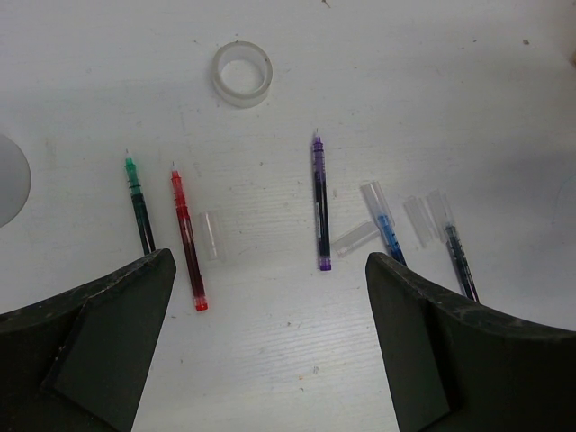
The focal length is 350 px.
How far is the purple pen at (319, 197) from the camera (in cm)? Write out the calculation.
True size ≈ 12.1 cm
Opposite edges: (316, 132), (324, 271)
Size in the image = sqrt((324 - 316)^2 + (271 - 132)^2) = 139 px
Distance from the camera = focal length * true size / size in the image = 350 * 12.1 / 139 = 30.5 cm
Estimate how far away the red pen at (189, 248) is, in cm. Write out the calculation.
True size ≈ 11.7 cm
Opposite edges: (173, 169), (202, 310)
Size in the image = sqrt((202 - 173)^2 + (310 - 169)^2) = 144 px
Distance from the camera = focal length * true size / size in the image = 350 * 11.7 / 144 = 28.4 cm
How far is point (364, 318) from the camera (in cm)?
30.5
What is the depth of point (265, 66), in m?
0.300
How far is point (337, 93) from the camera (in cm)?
31.9
